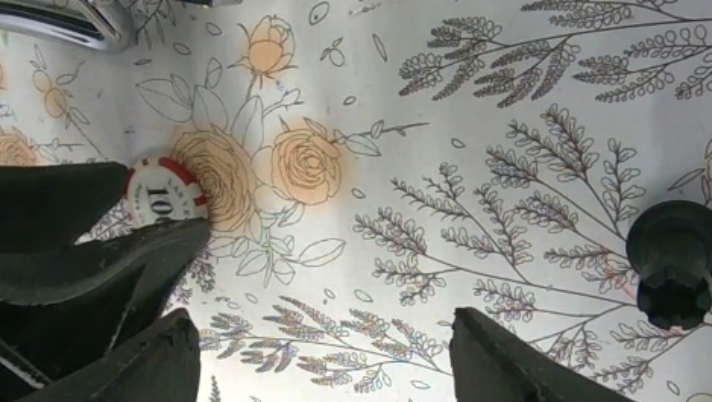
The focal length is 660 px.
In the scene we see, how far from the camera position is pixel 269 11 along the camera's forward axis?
0.207 meters

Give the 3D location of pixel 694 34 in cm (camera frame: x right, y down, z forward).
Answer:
(8.0, -3.9, 16.0)

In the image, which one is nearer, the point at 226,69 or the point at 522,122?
the point at 522,122

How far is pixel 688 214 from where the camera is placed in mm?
167

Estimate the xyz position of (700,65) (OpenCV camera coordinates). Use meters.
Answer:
(0.082, -0.032, 0.161)

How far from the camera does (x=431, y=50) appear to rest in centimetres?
18.8

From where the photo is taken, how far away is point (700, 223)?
0.165 m

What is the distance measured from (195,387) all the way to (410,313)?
9.5 centimetres

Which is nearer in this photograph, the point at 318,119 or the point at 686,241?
the point at 686,241

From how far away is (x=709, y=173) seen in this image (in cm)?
16.8

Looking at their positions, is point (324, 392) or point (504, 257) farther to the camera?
point (324, 392)

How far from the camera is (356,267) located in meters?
0.223

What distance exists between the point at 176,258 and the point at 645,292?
0.150m

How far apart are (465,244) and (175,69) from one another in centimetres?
11.6

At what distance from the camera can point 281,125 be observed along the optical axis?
217mm

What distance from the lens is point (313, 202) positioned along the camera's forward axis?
0.222m

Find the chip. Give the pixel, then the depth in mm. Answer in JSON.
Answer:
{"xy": [164, 193], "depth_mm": 245}

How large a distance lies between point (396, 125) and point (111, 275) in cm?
9.5
